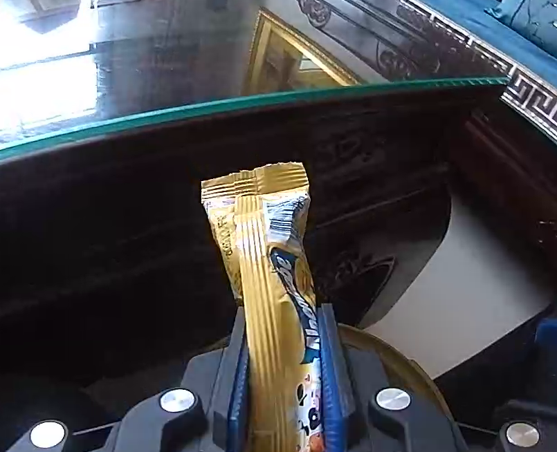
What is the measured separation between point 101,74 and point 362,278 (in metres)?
0.440

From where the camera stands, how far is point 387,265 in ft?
1.736

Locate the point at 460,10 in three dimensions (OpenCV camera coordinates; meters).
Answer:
(0.464, -0.548, 0.915)

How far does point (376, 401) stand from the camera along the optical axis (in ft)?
0.256

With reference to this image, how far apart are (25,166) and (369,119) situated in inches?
9.12

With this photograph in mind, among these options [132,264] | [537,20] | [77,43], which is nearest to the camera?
[77,43]

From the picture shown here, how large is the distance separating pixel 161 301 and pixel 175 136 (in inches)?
6.40

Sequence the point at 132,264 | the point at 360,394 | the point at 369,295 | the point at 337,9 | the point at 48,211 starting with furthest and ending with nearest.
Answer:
the point at 369,295 > the point at 337,9 > the point at 132,264 > the point at 48,211 > the point at 360,394

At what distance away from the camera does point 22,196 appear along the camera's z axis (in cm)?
19.2

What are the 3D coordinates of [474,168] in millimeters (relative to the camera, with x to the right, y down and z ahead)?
(431, -126, 862)

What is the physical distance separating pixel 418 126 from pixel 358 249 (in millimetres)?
151

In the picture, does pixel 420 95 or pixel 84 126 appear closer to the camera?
pixel 84 126

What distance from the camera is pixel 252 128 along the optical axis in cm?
23.9

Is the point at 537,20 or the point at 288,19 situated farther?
the point at 537,20

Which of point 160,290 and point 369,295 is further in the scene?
point 369,295

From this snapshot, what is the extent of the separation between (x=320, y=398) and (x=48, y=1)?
1.162 feet

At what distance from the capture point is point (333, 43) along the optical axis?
0.313m

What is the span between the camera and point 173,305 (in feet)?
1.114

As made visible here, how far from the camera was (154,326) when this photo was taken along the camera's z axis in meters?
0.342

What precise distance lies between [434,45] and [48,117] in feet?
1.184

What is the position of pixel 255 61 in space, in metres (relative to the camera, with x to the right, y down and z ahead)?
(-0.015, -0.108, 0.264)

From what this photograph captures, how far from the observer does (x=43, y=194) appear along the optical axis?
0.199 meters

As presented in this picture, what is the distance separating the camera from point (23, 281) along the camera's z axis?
0.797 feet
